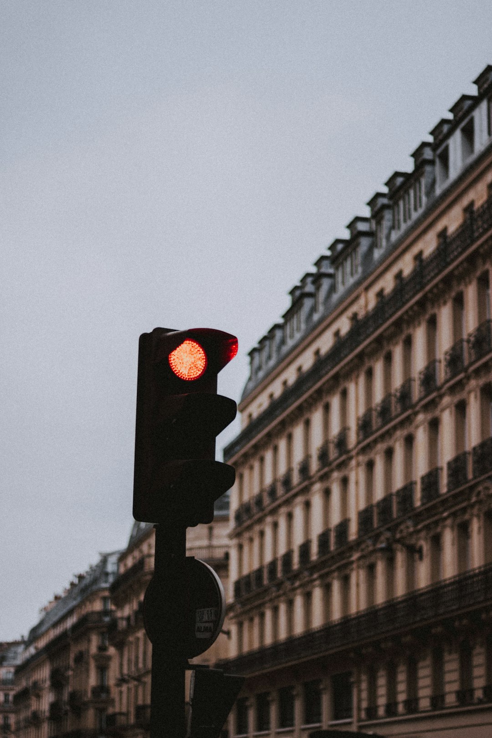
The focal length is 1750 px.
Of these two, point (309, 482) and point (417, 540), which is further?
point (309, 482)

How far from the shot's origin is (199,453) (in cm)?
629

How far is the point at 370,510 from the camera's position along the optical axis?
63.4m

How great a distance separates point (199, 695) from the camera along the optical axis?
6.57 meters

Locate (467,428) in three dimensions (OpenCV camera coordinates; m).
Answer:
(6.73, 1.81, 53.36)

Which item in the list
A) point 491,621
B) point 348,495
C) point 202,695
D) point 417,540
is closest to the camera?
point 202,695

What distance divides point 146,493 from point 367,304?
199ft

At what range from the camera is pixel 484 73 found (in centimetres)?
5586

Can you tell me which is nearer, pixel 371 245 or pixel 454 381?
pixel 454 381

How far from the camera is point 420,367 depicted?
5852 cm

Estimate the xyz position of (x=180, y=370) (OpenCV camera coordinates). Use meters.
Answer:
(-0.24, 0.00, 6.38)

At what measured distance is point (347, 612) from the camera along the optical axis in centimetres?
6591

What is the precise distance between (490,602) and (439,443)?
9.54 metres

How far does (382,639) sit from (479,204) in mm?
15123

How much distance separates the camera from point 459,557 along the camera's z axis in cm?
5266

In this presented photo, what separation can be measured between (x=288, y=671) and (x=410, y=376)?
17.6m

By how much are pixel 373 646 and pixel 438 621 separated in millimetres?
8052

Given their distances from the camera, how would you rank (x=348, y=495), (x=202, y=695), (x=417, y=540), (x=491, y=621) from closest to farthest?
(x=202, y=695), (x=491, y=621), (x=417, y=540), (x=348, y=495)

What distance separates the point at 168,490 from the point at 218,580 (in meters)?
0.69

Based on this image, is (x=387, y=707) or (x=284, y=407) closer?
(x=387, y=707)

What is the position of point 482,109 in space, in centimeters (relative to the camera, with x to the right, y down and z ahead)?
(728, -798, 5390)

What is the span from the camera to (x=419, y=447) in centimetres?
5748

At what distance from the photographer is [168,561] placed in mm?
6249
